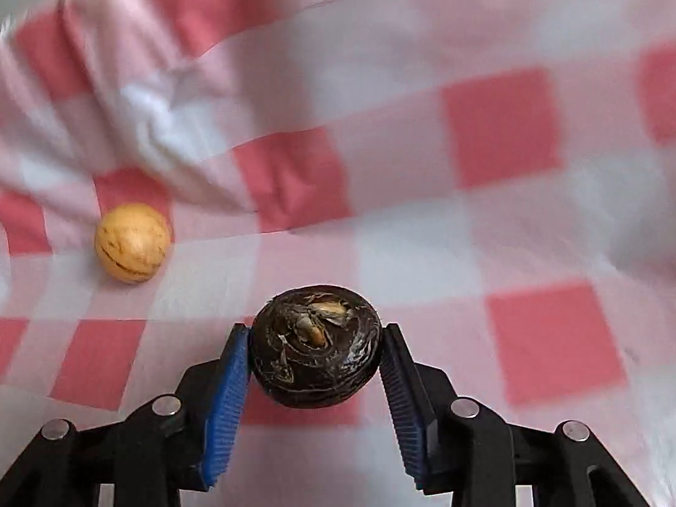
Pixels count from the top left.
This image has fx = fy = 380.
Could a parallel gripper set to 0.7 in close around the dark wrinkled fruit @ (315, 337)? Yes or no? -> No
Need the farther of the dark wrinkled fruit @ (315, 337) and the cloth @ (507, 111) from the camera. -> cloth
